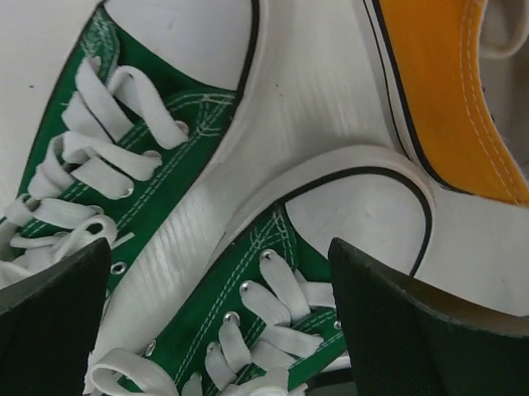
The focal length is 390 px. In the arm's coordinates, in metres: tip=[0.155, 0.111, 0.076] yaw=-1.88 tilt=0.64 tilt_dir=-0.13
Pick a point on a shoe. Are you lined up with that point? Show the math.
Shoe: at (258, 321)
Where the gripper would land if it went straight down: (235, 198)
Offset right in the image ≈ 0.016 m
Offset up in the image ≈ -0.044 m
Image right, in the arm's axes = (cos(yaw), sin(yaw)) = (cos(-1.88), sin(-1.88)) = (-0.304, -0.953)
Image up, in the arm's axes = (-sin(yaw), cos(yaw)) = (0.953, -0.304)
Move = offset right * image right + offset up * image up = 0.016 * (-0.304, -0.953) + (-0.044) * (0.953, -0.304) = (-0.047, -0.002) m
Goal = tip + move = (0.155, 0.111) + (-0.047, -0.002) = (0.108, 0.109) m
Length of the move = sqrt((-0.047)^2 + (-0.002)^2) = 0.047 m
Lined up (within 0.02 m)? 0.047 >= 0.02, so no
